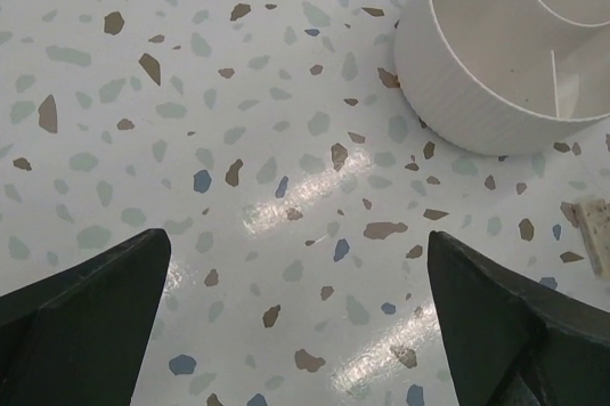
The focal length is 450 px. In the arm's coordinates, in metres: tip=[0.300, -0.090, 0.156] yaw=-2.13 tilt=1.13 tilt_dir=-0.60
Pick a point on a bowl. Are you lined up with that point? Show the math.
Bowl: at (462, 82)
Where the gripper would land, going straight down: (281, 267)
Gap right in the picture ≈ 0.095 m
Gap up in the picture ≈ 0.095 m
Picture right, in the arm's axes = (cos(yaw), sin(yaw)) = (cos(-2.13), sin(-2.13)) = (-0.531, -0.848)
Picture up, in the arm's axes = (-sin(yaw), cos(yaw)) = (0.848, -0.531)
Move = gap right × picture right + gap up × picture up = 0.095 × (-0.531, -0.848) + 0.095 × (0.848, -0.531) = (0.030, -0.131) m
Goal = tip + move = (0.300, -0.090) + (0.030, -0.131) = (0.330, -0.221) m
Distance to move = √(0.030² + (-0.131)²) = 0.134 m
Lined up (within 0.02 m)? 0.134 ≥ 0.02, so no
